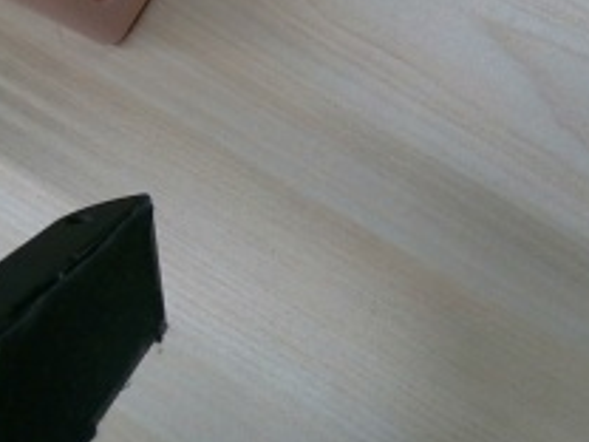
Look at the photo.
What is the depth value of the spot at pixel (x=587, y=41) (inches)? 6.3 inches
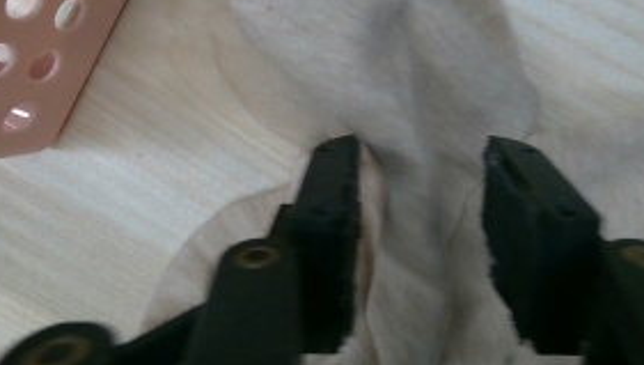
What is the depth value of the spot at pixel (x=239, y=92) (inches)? 5.9 inches
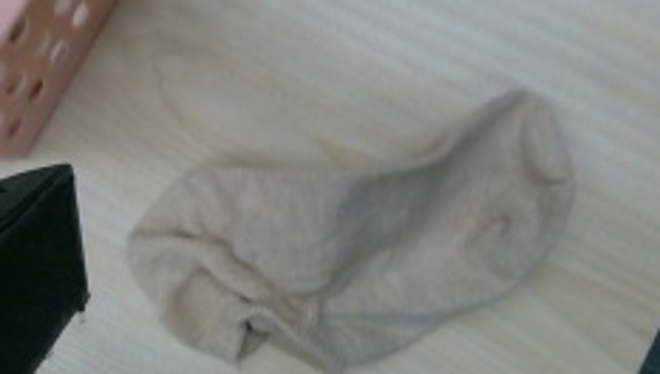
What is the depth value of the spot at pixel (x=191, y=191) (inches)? 9.0 inches
